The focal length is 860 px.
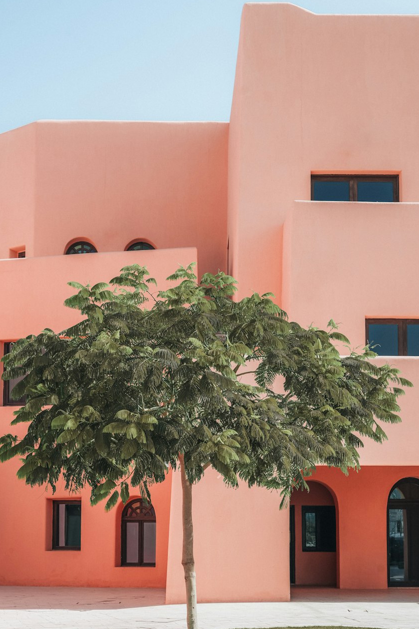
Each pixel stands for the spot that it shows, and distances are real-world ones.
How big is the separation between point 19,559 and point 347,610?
30.5 feet

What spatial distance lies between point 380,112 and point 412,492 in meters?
8.81

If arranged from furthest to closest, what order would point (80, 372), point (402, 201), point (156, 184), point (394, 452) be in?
1. point (156, 184)
2. point (402, 201)
3. point (394, 452)
4. point (80, 372)

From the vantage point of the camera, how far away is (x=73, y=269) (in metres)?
22.2

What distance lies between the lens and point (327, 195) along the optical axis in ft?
65.2

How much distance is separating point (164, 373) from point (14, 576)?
41.3 ft

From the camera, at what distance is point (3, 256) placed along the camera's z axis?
81.7 ft

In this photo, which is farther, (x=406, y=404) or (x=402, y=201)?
(x=402, y=201)

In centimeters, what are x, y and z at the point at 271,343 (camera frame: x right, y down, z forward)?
(80, 37, 1114)

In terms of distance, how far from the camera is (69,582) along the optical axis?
825 inches

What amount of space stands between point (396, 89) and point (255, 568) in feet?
36.7

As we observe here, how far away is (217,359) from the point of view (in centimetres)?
1018

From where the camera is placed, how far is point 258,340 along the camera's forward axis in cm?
1122

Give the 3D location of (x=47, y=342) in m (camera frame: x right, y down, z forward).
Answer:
(-2.06, 0.36, 10.99)

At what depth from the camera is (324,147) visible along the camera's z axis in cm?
1977

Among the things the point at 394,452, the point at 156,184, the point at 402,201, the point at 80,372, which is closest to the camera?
the point at 80,372

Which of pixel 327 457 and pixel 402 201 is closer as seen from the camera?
pixel 327 457

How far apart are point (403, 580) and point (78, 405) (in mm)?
12331

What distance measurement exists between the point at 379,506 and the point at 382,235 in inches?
248

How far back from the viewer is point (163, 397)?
1080cm

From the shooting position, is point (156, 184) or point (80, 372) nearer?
point (80, 372)

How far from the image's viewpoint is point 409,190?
64.3 feet

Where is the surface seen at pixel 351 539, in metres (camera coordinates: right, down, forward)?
(3.25, 5.13, 19.64)
